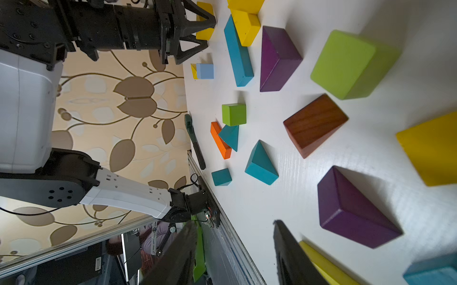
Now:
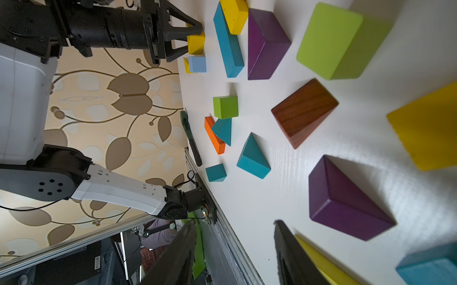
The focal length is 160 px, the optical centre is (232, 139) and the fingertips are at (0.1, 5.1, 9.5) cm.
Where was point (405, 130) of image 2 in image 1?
[413, 149]
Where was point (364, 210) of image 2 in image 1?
[372, 219]
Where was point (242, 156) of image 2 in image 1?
[250, 163]
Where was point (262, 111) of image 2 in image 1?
[270, 120]
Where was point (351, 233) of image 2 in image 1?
[360, 241]
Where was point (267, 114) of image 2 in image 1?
[277, 124]
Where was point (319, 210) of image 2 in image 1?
[330, 219]
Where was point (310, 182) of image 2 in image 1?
[319, 191]
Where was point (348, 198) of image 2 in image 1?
[358, 208]
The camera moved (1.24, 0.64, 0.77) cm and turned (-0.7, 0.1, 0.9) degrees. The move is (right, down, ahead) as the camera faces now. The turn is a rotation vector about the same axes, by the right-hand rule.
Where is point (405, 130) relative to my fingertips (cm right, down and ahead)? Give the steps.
Match in image 1: (413, 149)
Lens distortion: small, but non-square pixels can throw off triangulation
Depth by eye ≈ 7.7 cm
Right of the camera = (x - centre x) × depth / focal length = (405 - 232) × 7.7 / 160 = 8.3 cm
Down from the camera = (y - centre y) × depth / focal length = (130 - 139) × 7.7 / 160 = -0.4 cm
From the fingertips = (right, down, depth) - fingertips = (8.3, -0.4, 7.7) - (0.1, 5.1, 9.5) = (8.2, -5.5, -1.8) cm
Between the fingers? no
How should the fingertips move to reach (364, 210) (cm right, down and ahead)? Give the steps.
Match in image 1: (372, 219)
Lens distortion: small
With the camera's turn undone = (372, 219) rotated by (0.7, -0.1, -0.9) degrees = (372, 214)
Shift in x = 372 - 364 = 8 px, too small to triangulate
Depth by eye ≈ 9.9 cm
Right of the camera ≈ 8.2 cm
Down from the camera ≈ 4.1 cm
From the fingertips = (right, down, depth) - fingertips = (8.2, 4.1, 9.9) - (0.1, 5.1, 9.5) = (8.1, -1.0, 0.4) cm
Between the fingers? no
